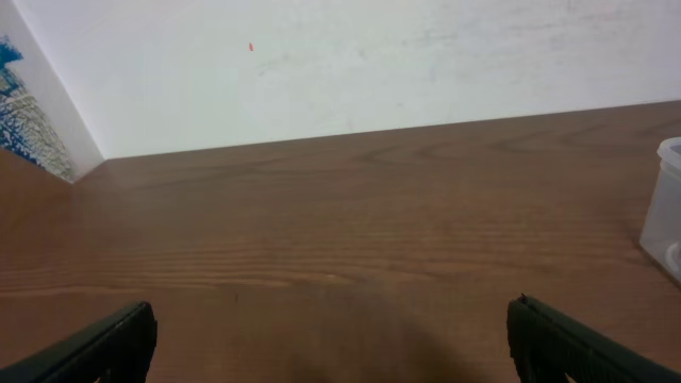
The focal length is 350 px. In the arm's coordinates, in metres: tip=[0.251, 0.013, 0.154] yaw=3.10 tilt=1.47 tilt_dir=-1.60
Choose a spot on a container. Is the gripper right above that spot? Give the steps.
Container: pixel (661, 237)
Spot straight below the gripper: below the picture
Offset right in the picture ≈ 0.249 m
Offset up in the picture ≈ 0.157 m
Picture right, in the arm's axes = (cos(yaw), sin(yaw)) = (cos(3.10), sin(3.10)) = (-0.999, 0.042)
Picture up, in the arm's axes = (-sin(yaw), cos(yaw)) = (-0.042, -0.999)
Move = offset right × picture right + offset up × picture up = 0.249 × (-0.999, 0.042) + 0.157 × (-0.042, -0.999) = (-0.255, -0.146) m
Goal = tip + move = (0.251, 0.013) + (-0.255, -0.146) = (-0.004, -0.133) m
Distance to move = √((-0.255)² + (-0.146)²) = 0.294 m
Lined up (within 0.02 m)? 0.294 ≥ 0.02, so no
